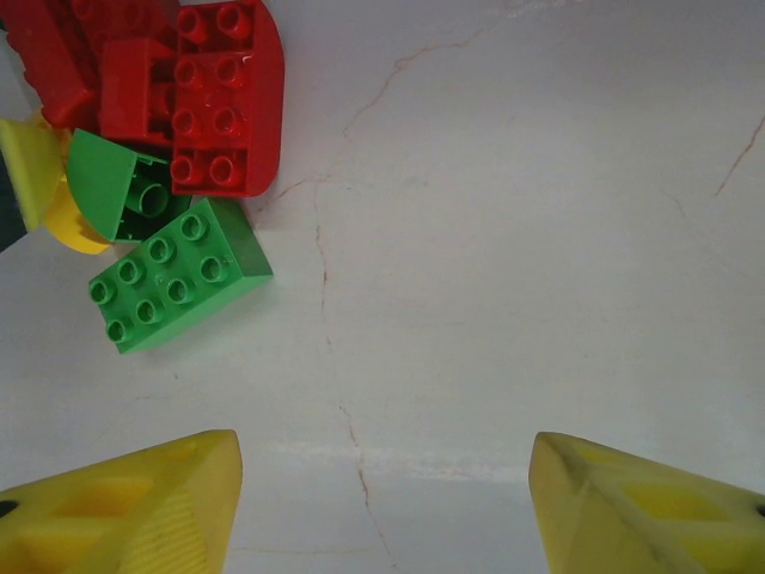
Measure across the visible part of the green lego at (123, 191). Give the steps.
Physical span ≈ 3.0 cm
Endpoints: (106, 238), (137, 154)
Span in the image = sqrt((137 - 106)^2 + (238 - 154)^2) = 90 px
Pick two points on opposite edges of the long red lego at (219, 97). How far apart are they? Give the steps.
Physical span ≈ 3.5 cm
Endpoints: (176, 95), (282, 100)
Span in the image = sqrt((282 - 176)^2 + (100 - 95)^2) = 106 px
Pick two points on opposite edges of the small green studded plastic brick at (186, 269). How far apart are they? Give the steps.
Physical span ≈ 6.6 cm
Endpoints: (105, 320), (251, 229)
Span in the image = sqrt((251 - 105)^2 + (320 - 229)^2) = 172 px
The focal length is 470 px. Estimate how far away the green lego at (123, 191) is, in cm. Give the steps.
Distance = focal length * physical span / span in the image = 470 * 3.0 / 90 = 15.7 cm
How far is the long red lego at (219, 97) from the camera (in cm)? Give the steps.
Distance = focal length * physical span / span in the image = 470 * 3.5 / 106 = 15.5 cm
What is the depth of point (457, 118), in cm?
15.0
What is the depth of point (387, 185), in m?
0.159
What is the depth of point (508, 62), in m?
0.145
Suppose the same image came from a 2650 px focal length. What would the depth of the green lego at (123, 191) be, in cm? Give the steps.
Distance = focal length * physical span / span in the image = 2650 * 3.0 / 90 = 88.3 cm
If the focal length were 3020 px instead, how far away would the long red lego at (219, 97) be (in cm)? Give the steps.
Distance = focal length * physical span / span in the image = 3020 * 3.5 / 106 = 99.7 cm
